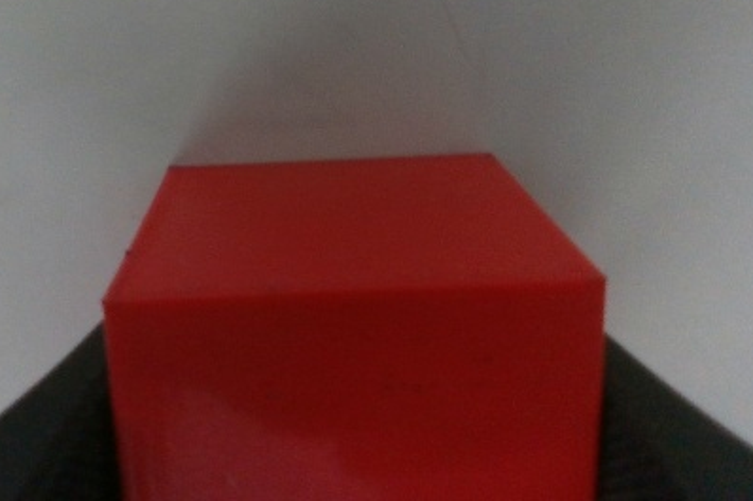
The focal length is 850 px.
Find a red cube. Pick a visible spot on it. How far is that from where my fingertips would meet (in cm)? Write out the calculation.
Where the fingertips would meet: pixel (345, 387), depth ≈ 11.9 cm
Red cube: pixel (354, 303), depth ≈ 9.1 cm
Ahead = object depth - fingertip depth = 9.1 - 11.9 = -2.8 cm
Right of the fingertips ≈ -0.1 cm
Down from the fingertips ≈ -1.6 cm
Distance = sqrt(ahead^2 + right^2 + down^2) = sqrt((-2.8)^2 + (-0.1)^2 + (-1.6)^2) = 3.2 cm
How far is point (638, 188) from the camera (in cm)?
14.4
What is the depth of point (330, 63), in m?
0.135
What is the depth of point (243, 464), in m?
0.095
